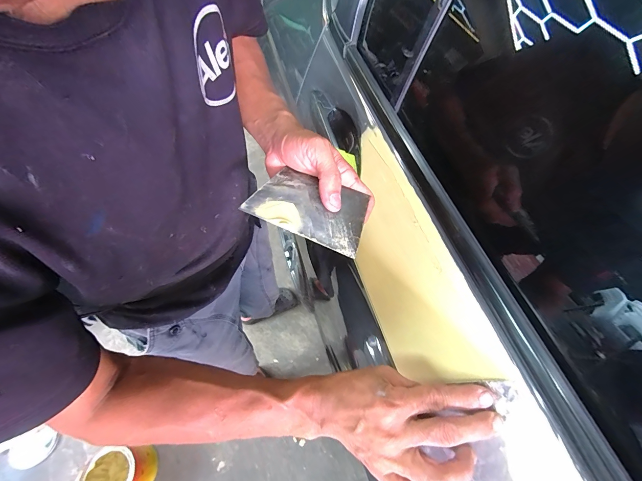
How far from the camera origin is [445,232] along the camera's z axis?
1.078ft

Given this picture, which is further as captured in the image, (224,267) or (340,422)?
(224,267)

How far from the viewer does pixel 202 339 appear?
534mm

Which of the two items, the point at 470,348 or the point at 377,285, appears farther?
the point at 377,285

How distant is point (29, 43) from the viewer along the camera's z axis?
0.459 ft

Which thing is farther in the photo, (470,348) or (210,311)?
(210,311)

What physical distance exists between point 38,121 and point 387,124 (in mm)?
374

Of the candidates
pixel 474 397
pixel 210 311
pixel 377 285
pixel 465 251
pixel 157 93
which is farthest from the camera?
pixel 210 311

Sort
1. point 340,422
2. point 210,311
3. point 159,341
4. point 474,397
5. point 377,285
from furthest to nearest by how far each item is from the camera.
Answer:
point 210,311 → point 159,341 → point 377,285 → point 340,422 → point 474,397

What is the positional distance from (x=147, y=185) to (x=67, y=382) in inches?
6.49

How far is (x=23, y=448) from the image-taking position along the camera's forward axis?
3.386 ft

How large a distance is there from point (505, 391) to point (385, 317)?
0.525 ft

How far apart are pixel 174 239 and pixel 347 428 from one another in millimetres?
256

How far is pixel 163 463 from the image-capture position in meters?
1.005

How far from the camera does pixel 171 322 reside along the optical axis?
1.489 ft

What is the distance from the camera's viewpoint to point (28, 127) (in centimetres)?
15.9

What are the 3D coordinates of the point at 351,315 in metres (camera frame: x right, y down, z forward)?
(0.061, 0.148, 0.572)

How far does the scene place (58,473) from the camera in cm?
99.1

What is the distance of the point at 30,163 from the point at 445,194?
358 mm

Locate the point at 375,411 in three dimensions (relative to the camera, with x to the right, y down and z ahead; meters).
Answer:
(0.049, 0.154, 0.260)

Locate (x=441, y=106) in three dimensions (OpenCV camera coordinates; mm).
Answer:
(222, -246, 530)

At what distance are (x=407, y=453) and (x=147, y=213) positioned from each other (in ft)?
1.006

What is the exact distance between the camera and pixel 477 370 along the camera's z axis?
0.942 feet
